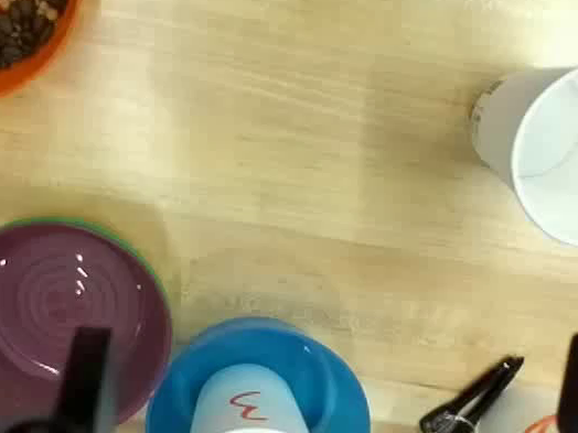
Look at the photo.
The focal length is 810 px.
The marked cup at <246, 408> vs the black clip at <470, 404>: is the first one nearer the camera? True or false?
True

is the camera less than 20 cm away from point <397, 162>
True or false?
False

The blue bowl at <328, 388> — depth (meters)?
0.450 m

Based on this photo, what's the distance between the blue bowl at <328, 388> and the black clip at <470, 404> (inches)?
3.9 in

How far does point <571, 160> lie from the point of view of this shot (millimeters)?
450 mm

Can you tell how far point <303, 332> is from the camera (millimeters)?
454 mm

